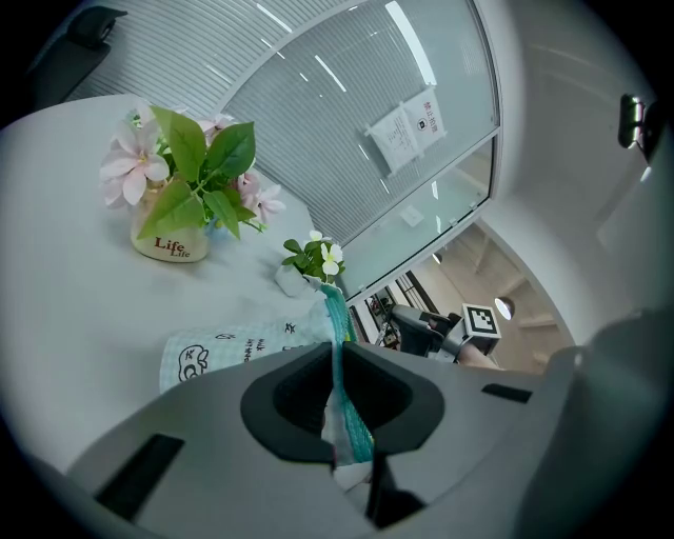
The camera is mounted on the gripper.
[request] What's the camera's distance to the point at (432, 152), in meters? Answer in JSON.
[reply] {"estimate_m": 0.806}
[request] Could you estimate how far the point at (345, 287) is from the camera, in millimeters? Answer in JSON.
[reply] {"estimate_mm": 2318}
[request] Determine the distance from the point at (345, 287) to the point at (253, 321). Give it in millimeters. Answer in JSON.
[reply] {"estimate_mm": 2117}
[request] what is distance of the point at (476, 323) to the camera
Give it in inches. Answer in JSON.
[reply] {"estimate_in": 7.8}
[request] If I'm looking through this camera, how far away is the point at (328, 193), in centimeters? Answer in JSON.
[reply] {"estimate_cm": 86.2}
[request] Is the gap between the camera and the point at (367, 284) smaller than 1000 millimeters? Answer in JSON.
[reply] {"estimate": false}
